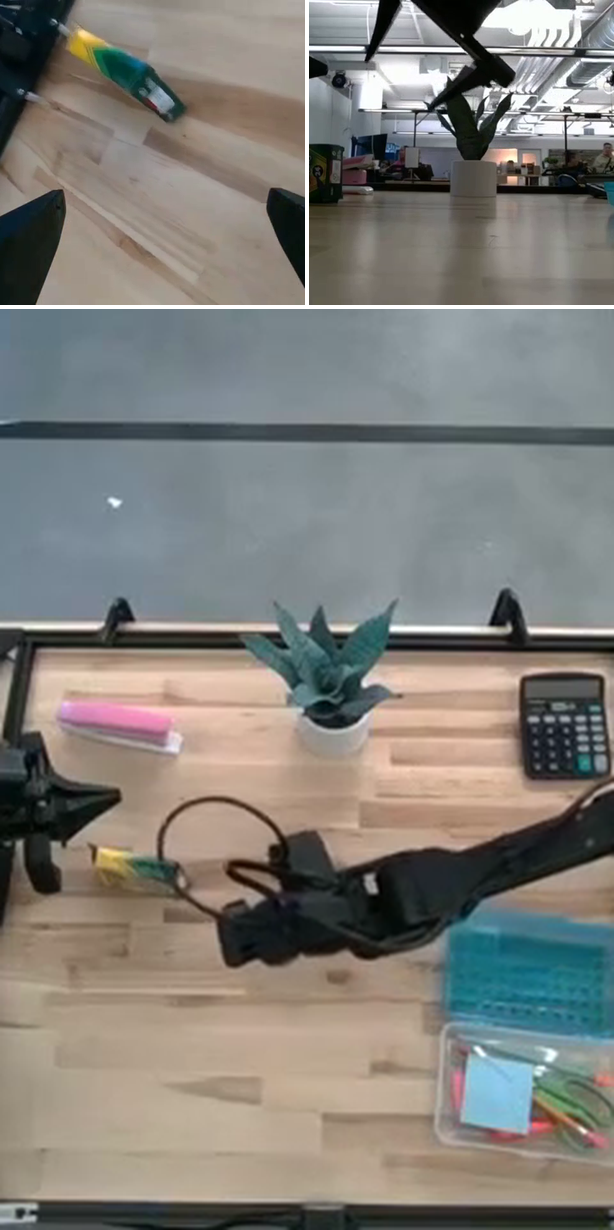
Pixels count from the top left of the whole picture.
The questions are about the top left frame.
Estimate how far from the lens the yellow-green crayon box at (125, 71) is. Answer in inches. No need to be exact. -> about 9 inches
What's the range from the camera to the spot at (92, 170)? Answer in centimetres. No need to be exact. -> about 31 centimetres
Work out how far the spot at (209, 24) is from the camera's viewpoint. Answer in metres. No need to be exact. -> about 0.28 metres
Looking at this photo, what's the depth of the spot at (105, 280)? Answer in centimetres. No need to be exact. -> about 27 centimetres
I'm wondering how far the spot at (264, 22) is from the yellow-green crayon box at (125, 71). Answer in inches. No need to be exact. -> about 5 inches
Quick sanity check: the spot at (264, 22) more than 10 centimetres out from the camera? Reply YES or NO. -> YES
